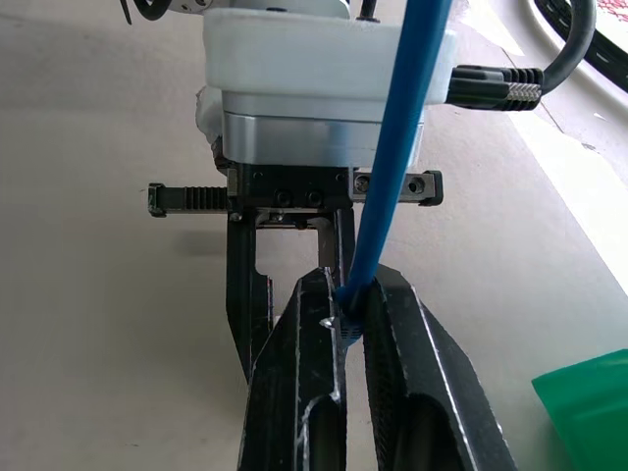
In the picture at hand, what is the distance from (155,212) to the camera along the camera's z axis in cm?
14.7

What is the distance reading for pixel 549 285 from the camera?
0.207 metres

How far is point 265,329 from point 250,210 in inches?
1.57

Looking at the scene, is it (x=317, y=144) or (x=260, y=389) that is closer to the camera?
(x=260, y=389)

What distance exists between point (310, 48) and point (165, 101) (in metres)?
0.156

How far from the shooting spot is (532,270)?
21.1 centimetres

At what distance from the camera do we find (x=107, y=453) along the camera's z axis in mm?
125

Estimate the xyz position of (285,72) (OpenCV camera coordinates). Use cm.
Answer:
(-0.5, -3.8, 8.9)

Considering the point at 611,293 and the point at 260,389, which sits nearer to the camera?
the point at 260,389

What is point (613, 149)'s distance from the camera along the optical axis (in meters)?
0.290

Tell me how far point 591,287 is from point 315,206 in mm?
184

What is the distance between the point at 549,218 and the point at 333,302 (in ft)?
0.718

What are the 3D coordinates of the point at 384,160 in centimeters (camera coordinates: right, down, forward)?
(1.2, -1.2, 6.4)

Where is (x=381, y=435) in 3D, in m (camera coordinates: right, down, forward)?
(0.012, 0.034, 0.066)

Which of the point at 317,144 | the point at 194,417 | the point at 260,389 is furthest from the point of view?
the point at 194,417

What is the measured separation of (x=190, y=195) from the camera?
0.146 m

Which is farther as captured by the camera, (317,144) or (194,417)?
(194,417)

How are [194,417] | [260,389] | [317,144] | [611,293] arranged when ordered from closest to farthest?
[260,389] < [317,144] < [194,417] < [611,293]

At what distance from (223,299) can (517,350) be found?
0.134 metres

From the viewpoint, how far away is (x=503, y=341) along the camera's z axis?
0.177 metres

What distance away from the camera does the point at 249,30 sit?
0.276 feet

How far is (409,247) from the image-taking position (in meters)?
0.199
